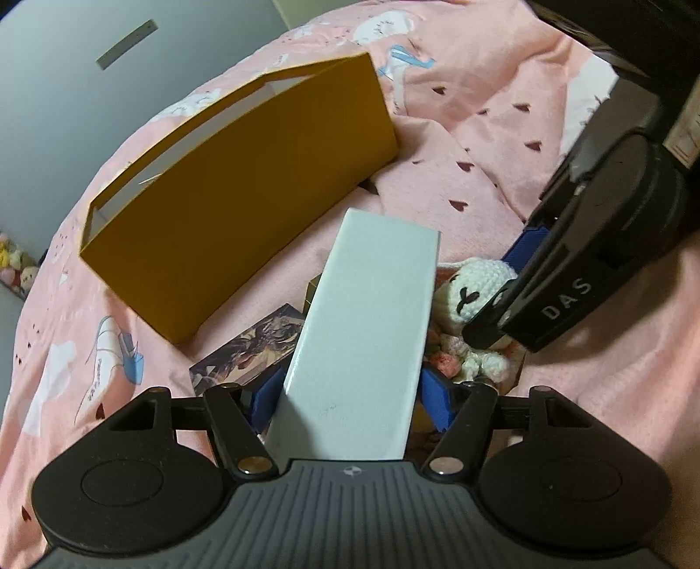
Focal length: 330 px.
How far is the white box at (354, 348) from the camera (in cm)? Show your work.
True size ≈ 5.3 cm
Opposite edges: (300, 336), (421, 364)
Size in the image = √((421 - 300)² + (364 - 336)²) = 124 px
Depth = focal length · true size / size in the image = 330 · 5.3 / 124 = 14.1 cm
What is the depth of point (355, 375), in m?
0.13
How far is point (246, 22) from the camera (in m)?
1.60
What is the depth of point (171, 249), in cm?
21.3
